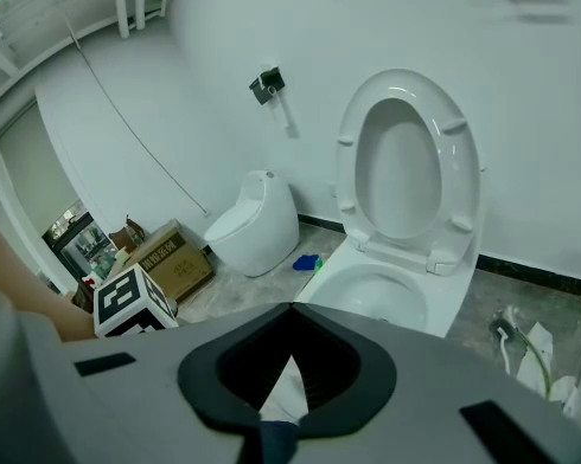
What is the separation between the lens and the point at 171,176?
152.5 centimetres

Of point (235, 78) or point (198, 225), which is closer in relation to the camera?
point (235, 78)

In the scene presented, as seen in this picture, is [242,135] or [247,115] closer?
[247,115]

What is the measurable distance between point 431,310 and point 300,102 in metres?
0.998

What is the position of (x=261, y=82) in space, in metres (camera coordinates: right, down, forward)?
(-0.151, -0.765, 0.737)

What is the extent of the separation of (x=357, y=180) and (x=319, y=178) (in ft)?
2.184

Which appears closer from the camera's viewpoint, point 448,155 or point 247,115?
point 448,155

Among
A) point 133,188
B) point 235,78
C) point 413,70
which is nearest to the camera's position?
point 413,70

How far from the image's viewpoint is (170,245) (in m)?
1.197

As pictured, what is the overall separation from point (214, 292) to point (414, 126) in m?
1.481

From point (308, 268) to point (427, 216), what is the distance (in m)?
0.818

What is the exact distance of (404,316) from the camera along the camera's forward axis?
0.468 m

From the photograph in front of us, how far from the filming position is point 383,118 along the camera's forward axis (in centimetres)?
33.6

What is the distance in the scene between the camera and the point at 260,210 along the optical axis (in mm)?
1053

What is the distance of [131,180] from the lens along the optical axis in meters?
1.307

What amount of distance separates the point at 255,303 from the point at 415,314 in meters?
0.879

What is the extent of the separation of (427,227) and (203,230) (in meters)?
1.927

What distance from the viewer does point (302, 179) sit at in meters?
1.197

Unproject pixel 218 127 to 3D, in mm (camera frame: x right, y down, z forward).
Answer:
(-755, -1087, 1618)

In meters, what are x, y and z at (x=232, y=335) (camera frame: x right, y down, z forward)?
(-0.026, 0.047, 0.074)

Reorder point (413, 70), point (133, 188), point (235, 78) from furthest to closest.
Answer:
1. point (133, 188)
2. point (235, 78)
3. point (413, 70)

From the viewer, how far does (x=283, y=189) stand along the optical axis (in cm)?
114.7

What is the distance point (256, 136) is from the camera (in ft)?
4.149
